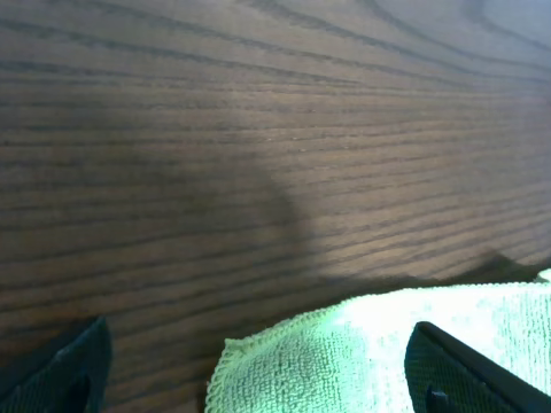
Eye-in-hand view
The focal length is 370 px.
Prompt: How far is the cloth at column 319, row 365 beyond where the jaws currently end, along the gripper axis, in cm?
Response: 1.6 cm

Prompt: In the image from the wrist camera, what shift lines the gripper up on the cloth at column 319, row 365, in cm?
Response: right by 2.2 cm, down by 2.8 cm

